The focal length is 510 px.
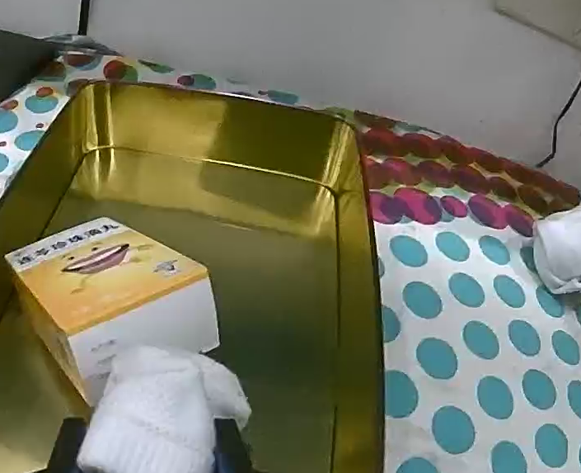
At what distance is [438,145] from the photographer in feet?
1.288

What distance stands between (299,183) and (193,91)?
0.084 m

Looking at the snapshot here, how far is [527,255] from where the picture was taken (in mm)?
327

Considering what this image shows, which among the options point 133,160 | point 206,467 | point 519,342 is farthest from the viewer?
point 133,160

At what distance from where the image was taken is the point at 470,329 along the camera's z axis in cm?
26.8

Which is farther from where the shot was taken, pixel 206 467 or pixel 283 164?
pixel 283 164

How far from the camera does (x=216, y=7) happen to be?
0.359 meters

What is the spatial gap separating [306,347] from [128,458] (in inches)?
5.71

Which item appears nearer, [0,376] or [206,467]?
[206,467]

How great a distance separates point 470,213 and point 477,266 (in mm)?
50

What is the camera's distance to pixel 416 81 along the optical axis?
0.385 metres

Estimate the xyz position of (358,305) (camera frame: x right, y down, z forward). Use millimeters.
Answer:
(30, 28, 216)

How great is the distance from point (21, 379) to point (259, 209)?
0.519ft

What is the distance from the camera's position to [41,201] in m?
0.228

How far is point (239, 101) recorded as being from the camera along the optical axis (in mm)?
274

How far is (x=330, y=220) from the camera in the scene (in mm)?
293

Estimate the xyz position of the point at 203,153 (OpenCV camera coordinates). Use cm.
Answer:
(-5.1, -5.0, 30.0)

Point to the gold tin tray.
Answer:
(354,239)
